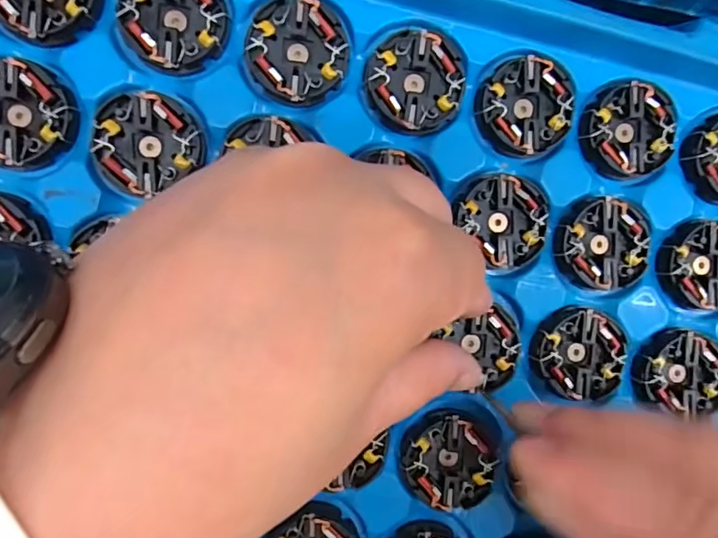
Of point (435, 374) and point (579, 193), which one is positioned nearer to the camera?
point (435, 374)

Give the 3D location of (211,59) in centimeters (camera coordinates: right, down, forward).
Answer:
(-4.6, -6.6, 16.0)

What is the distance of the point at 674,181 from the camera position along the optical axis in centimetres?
17.7

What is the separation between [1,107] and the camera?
153 millimetres

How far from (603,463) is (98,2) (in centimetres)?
18.6

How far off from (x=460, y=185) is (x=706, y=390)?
115 millimetres

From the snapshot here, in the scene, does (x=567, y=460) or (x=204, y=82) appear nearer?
(x=567, y=460)

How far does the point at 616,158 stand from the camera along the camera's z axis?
17.0 centimetres

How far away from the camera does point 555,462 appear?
0.125 m

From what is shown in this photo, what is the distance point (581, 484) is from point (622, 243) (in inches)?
3.62

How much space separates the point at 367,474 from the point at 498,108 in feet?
0.417

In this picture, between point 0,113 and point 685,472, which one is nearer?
point 685,472

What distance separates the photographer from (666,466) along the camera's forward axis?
0.368ft

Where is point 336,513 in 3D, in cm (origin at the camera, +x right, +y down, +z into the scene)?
(-0.7, 8.2, 17.4)

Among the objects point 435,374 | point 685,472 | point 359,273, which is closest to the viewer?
point 359,273

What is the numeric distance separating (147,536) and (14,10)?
0.488 feet

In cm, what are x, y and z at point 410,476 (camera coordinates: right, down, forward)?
(1.7, 6.9, 17.0)

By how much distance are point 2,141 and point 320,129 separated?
0.093m

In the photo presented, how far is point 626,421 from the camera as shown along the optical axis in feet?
0.421

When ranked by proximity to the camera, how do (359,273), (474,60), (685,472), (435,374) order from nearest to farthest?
(359,273) < (685,472) < (435,374) < (474,60)

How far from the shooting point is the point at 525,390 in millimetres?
177

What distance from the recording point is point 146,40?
151 millimetres

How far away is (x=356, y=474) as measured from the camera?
16.8 centimetres
